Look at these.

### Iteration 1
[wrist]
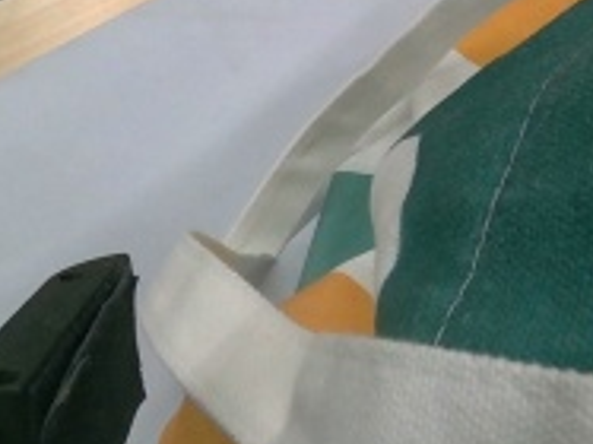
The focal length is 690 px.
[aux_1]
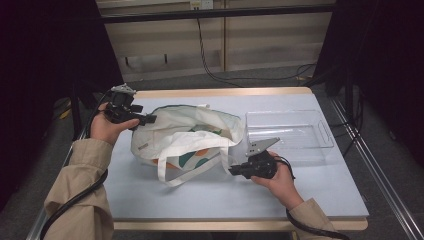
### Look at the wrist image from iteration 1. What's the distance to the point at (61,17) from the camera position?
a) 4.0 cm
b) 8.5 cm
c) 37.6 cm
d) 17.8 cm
c

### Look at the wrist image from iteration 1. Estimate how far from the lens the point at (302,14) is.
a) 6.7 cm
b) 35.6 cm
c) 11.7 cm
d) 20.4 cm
b


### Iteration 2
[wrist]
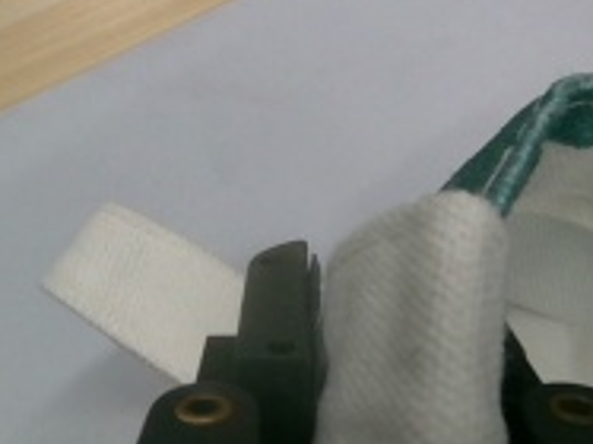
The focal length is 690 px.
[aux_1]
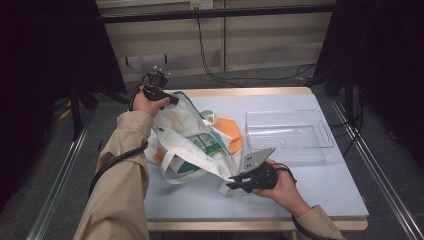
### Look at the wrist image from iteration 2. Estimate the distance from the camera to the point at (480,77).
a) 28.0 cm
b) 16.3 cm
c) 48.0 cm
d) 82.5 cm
a

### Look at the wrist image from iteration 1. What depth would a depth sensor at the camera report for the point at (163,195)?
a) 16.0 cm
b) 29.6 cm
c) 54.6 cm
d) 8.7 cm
b

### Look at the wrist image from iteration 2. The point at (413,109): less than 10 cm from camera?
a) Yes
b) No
b

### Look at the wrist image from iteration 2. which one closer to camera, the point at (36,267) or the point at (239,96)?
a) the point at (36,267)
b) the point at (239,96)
a

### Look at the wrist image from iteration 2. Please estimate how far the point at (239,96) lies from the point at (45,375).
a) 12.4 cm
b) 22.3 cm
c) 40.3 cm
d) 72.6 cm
a

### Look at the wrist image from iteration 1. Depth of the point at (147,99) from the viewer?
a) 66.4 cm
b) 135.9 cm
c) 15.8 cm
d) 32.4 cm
d

